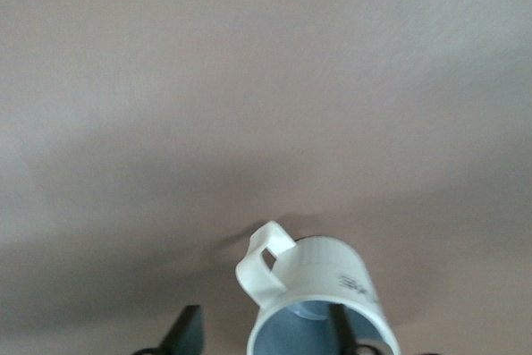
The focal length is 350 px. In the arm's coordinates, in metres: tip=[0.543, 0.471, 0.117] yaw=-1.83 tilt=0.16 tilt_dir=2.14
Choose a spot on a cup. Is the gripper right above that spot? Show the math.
Cup: at (318, 272)
Going straight down, the gripper lands at: (273, 291)
Gap right in the picture ~ 0.024 m
Gap up in the picture ~ 0.005 m
Picture right, in the arm's axes = (cos(yaw), sin(yaw)) = (cos(-1.83), sin(-1.83)) = (-0.256, -0.967)
Picture up, in the arm's axes = (-sin(yaw), cos(yaw)) = (0.967, -0.256)
Move = gap right * picture right + gap up * picture up = 0.024 * (-0.256, -0.967) + 0.005 * (0.967, -0.256) = (-0.001, -0.024) m
New position = tip + move = (0.543, 0.471) + (-0.001, -0.024) = (0.542, 0.447) m
Length of the move = sqrt((-0.001)**2 + (-0.024)**2) = 0.024 m
Lined up (within 0.02 m)? 0.024 >= 0.02, so no
